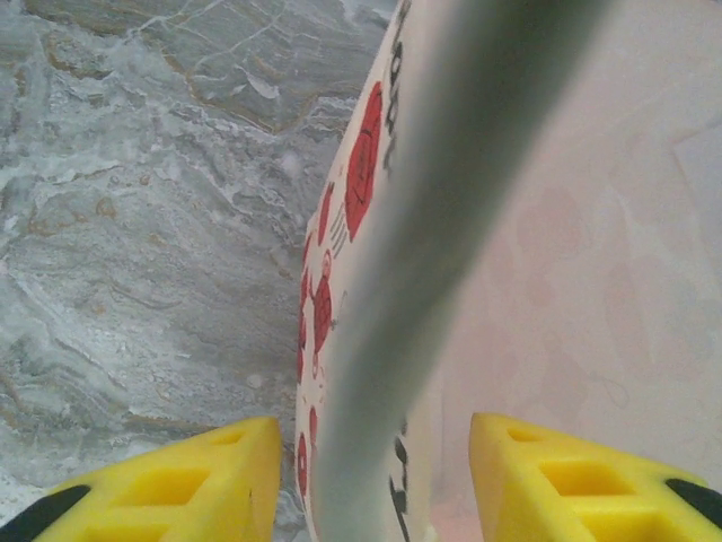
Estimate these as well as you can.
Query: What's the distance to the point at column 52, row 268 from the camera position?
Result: 12 in.
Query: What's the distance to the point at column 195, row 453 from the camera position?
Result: 3 in.
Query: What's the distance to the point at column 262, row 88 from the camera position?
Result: 14 in.
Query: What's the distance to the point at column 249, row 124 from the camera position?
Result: 14 in.
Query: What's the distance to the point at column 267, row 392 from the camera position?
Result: 13 in.
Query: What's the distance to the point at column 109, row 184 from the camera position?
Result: 13 in.
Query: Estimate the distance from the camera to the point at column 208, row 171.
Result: 14 in.
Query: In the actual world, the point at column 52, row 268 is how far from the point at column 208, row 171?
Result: 5 in.
